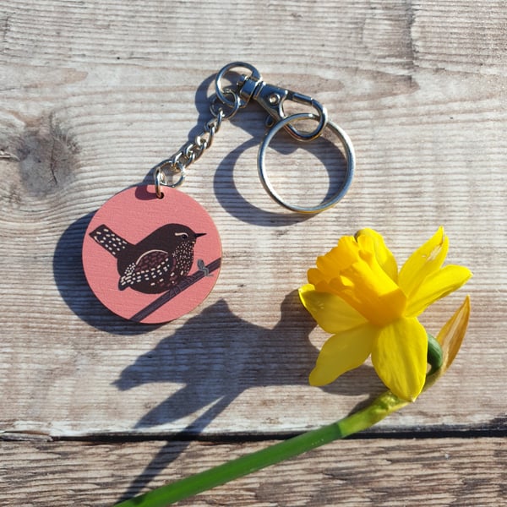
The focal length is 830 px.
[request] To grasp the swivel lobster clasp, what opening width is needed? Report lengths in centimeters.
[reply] 1.2cm
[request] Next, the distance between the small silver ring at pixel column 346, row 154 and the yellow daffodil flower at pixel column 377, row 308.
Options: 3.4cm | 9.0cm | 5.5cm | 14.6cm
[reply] 5.5cm
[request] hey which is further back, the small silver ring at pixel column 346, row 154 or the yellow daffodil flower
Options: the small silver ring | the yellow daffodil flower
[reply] the small silver ring
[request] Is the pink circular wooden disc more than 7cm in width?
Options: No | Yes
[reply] No
